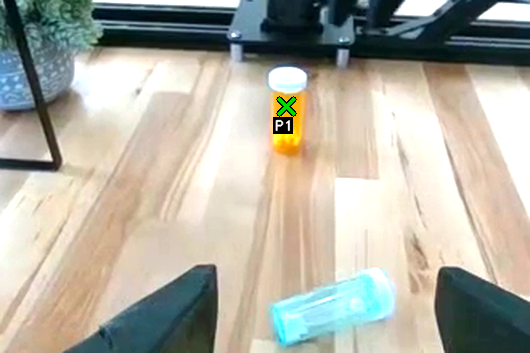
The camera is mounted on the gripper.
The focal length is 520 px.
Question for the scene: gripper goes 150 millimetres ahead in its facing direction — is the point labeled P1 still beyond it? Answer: Yes
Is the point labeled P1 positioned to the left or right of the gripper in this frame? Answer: Left
